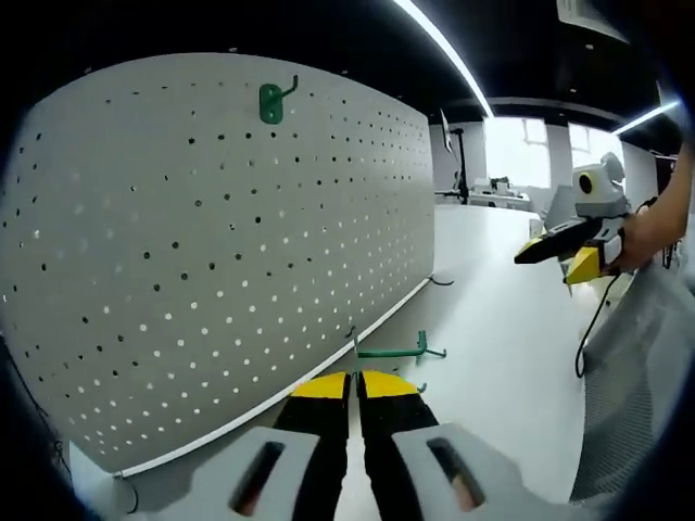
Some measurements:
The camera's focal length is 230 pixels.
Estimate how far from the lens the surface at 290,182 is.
The depth is 8.2in.
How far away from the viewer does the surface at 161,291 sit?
That's 5.2in.
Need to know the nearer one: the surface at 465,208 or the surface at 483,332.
The surface at 483,332 is in front.
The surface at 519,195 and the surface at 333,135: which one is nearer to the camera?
The surface at 333,135, it seems.
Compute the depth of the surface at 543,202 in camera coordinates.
134.2in or so.
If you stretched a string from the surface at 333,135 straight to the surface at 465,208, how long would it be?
63.1in or so.
